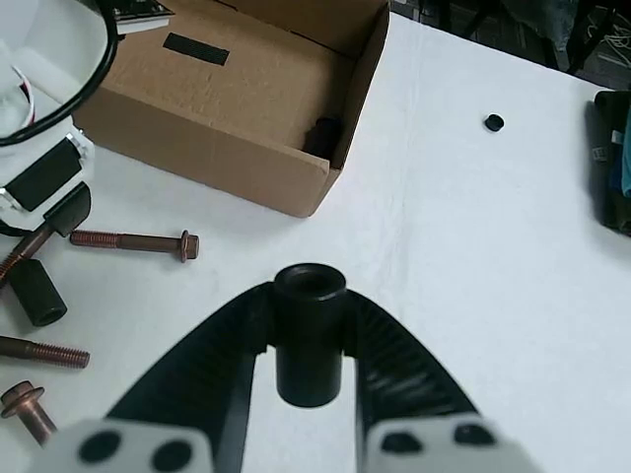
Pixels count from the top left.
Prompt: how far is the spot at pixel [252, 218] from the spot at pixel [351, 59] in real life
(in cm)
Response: Around 19.3 cm.

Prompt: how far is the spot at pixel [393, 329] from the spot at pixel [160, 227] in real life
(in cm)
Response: Around 21.6 cm.

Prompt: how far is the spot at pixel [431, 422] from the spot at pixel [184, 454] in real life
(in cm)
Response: Around 4.3 cm.

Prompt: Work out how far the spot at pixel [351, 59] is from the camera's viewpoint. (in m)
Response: That's 0.406 m.

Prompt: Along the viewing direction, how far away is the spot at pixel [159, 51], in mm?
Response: Maybe 355 mm.

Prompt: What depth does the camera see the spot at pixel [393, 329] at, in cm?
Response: Approximately 11.5 cm.

